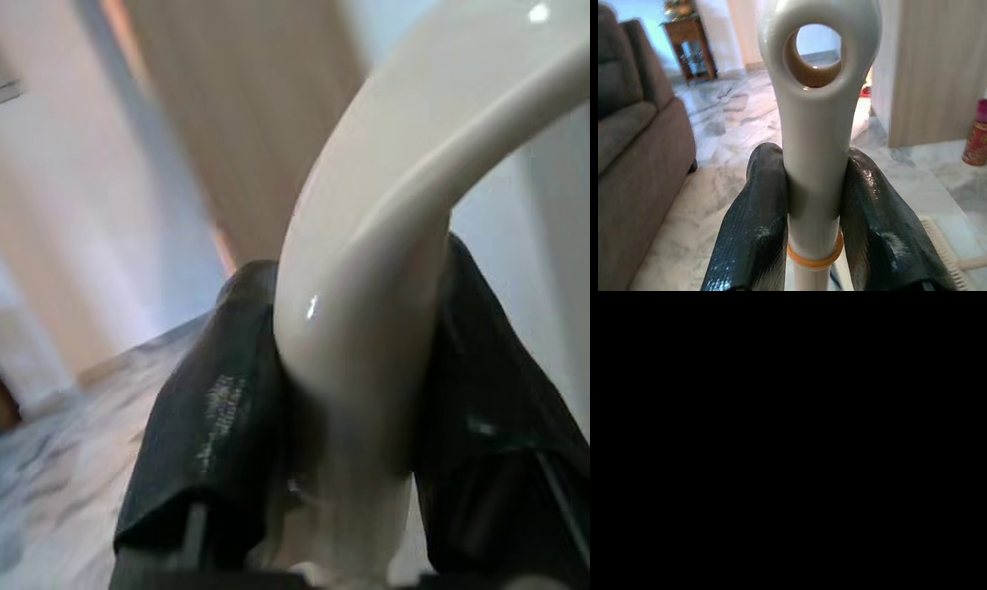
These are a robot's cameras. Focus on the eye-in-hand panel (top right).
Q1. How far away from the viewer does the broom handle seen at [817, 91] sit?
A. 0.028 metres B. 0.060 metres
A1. B. 0.060 metres

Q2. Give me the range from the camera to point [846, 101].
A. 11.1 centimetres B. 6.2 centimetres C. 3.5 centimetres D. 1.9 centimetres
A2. B. 6.2 centimetres

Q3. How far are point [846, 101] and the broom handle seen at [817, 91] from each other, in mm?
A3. 8 millimetres

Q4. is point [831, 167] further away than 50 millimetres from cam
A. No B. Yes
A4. B. Yes

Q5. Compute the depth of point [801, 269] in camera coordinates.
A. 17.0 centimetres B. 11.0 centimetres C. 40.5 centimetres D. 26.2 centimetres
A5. B. 11.0 centimetres

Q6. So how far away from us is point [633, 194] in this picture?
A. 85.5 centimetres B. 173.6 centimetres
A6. A. 85.5 centimetres

